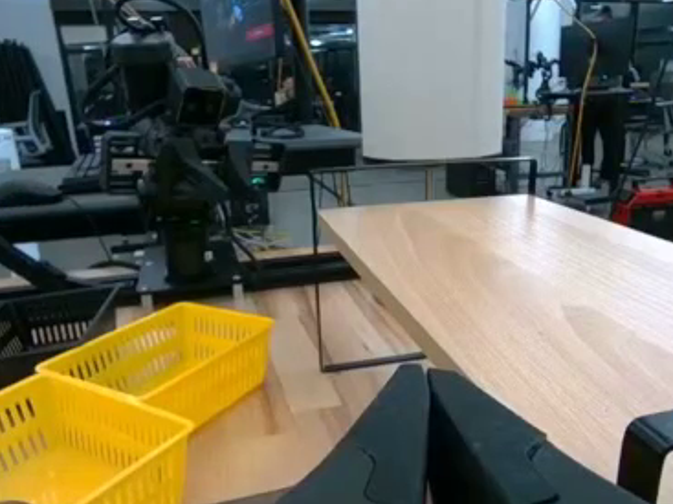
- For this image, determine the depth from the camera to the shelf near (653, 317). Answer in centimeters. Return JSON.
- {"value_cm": 27.0}
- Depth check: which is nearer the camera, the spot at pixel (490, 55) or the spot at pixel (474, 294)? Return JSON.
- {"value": "spot at pixel (474, 294)"}
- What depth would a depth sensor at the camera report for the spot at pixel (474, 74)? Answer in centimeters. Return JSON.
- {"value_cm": 60.2}
